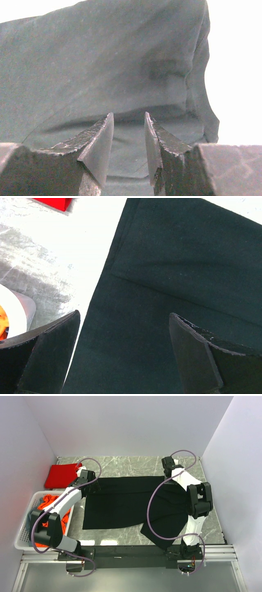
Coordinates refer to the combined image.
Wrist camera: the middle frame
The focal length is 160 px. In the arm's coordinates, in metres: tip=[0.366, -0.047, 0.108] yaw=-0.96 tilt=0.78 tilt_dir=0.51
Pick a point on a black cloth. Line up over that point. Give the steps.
Black cloth: pixel (172, 259)
Where the gripper would land: (121, 301)
Gap right in the picture ≈ 0.075 m
Gap up in the picture ≈ 0.063 m
Picture right, in the arm's axes = (cos(yaw), sin(yaw)) = (cos(-0.96), sin(-0.96)) = (0.574, -0.819)
Picture up, in the arm's axes = (-sin(yaw), cos(yaw)) = (0.819, 0.574)
Move = gap right * picture right + gap up * picture up = 0.075 * (0.574, -0.819) + 0.063 * (0.819, 0.574) = (0.095, -0.025) m
Target = tip + move = (0.366, -0.047) + (0.095, -0.025) = (0.461, -0.072) m
Length of the move = sqrt(0.095^2 + (-0.025)^2) = 0.098 m
Lined up before moving (within 0.02 m)? 0.098 >= 0.02, so no
